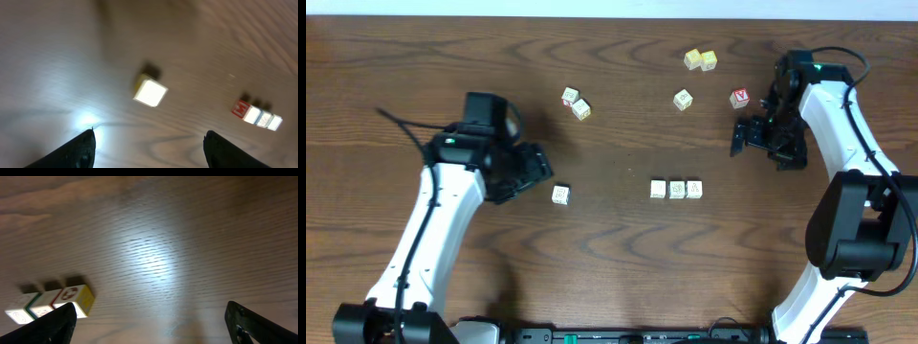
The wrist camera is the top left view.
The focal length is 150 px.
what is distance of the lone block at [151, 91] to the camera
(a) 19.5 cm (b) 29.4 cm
a
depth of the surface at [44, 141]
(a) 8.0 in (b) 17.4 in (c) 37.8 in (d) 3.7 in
a
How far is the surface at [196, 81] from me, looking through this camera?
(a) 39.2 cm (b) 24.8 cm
b
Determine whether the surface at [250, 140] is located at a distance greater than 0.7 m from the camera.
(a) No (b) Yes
a
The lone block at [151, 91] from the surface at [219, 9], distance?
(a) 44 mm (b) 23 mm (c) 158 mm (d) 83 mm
c
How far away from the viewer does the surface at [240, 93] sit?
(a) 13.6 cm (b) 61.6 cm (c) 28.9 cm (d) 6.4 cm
c
